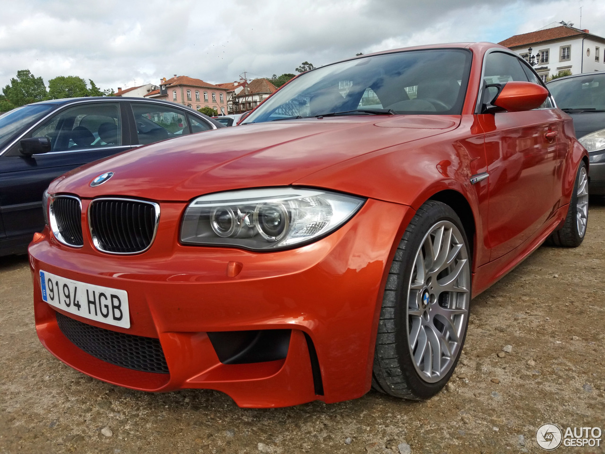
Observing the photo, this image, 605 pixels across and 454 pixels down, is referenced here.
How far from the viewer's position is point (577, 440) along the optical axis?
157 cm

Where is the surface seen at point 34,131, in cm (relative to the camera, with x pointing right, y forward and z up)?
(-224, 416, 80)

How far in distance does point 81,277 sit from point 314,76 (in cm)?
200

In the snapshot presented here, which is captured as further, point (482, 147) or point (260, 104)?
point (260, 104)

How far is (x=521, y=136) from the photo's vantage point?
2531 mm

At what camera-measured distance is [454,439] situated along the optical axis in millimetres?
1588

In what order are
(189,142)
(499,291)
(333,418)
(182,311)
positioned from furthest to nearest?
(499,291), (189,142), (333,418), (182,311)

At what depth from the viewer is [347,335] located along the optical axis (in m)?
1.46

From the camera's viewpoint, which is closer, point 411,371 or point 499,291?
point 411,371

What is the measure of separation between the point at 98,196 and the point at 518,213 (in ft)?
6.36

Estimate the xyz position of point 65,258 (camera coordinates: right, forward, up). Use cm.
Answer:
(-84, 177, -11)

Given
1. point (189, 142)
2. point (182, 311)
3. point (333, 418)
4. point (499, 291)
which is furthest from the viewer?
point (499, 291)

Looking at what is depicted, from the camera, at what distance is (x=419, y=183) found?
166 cm

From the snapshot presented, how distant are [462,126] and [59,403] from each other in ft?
6.48

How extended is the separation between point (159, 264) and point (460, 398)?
1.18 metres

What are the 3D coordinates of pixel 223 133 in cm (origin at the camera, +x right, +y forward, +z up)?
(-37, 232, 44)

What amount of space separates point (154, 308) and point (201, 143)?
83cm

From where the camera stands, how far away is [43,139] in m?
3.96

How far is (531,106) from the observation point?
94.5 inches

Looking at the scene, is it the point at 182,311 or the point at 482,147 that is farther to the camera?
the point at 482,147

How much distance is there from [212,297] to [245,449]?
55cm

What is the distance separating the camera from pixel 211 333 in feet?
4.94

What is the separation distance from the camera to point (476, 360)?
6.90 feet
